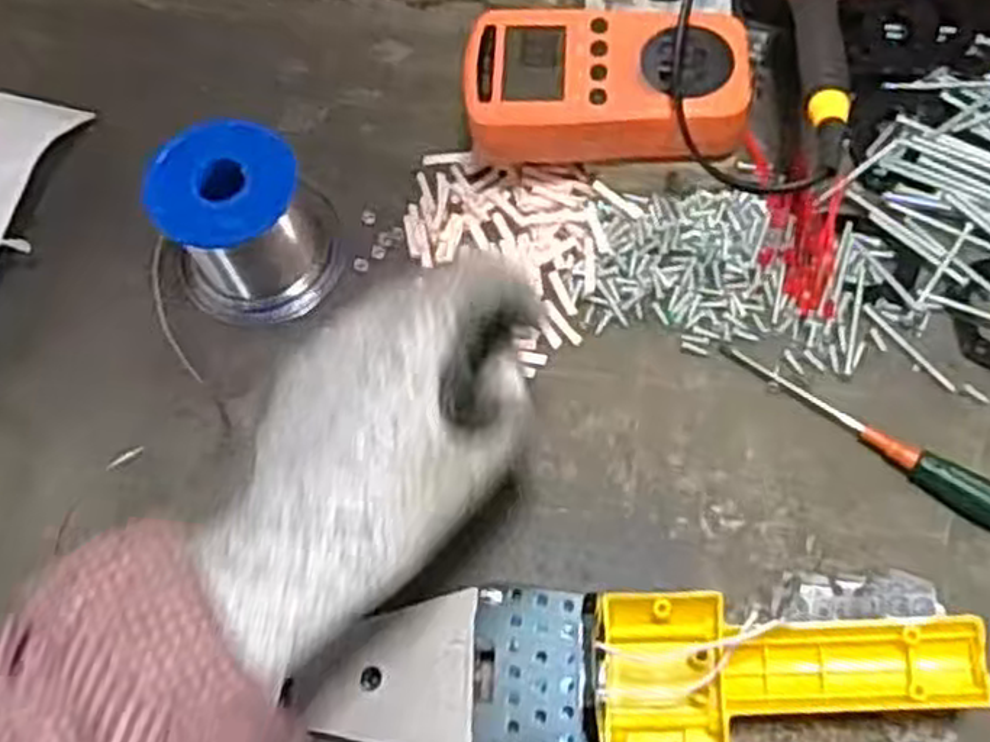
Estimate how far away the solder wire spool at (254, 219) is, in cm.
46.7
